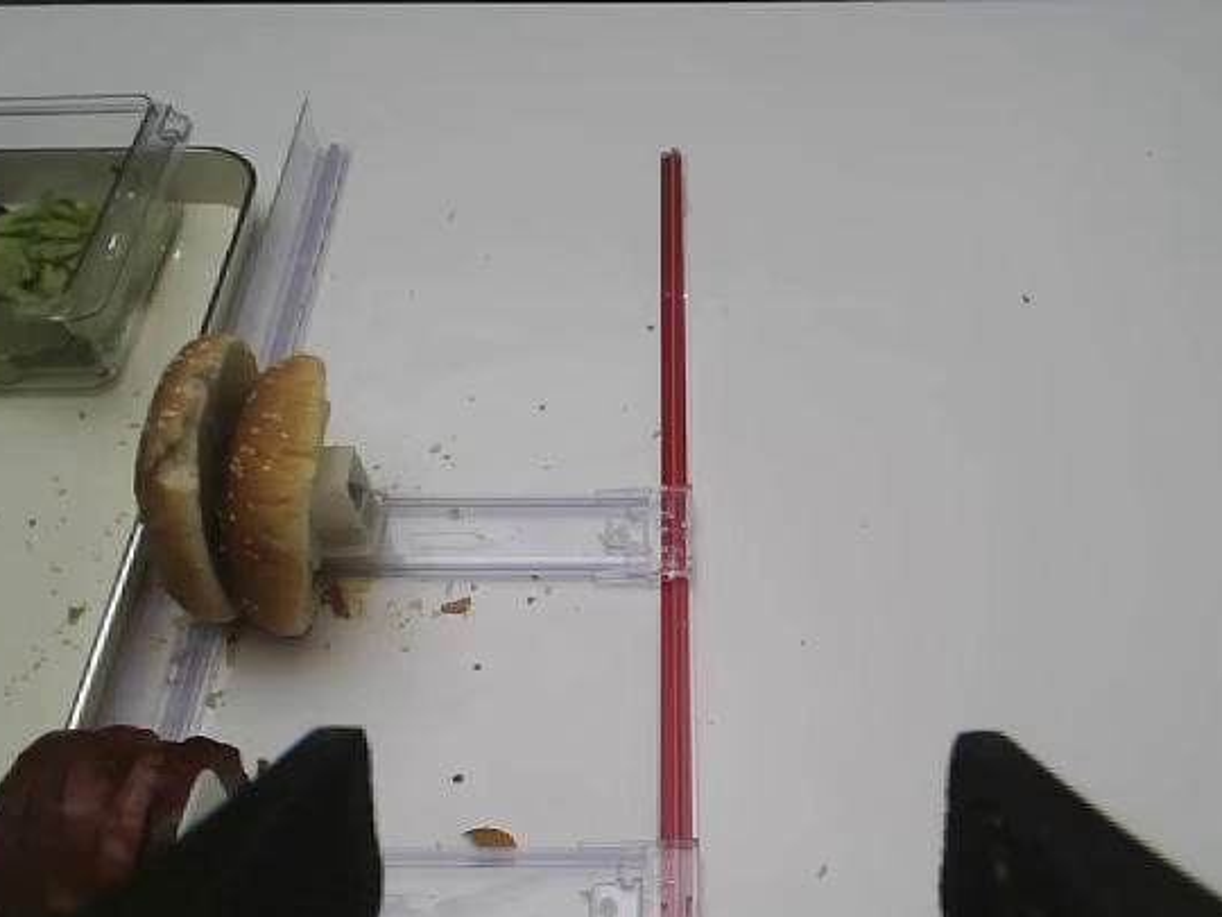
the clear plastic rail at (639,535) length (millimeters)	114
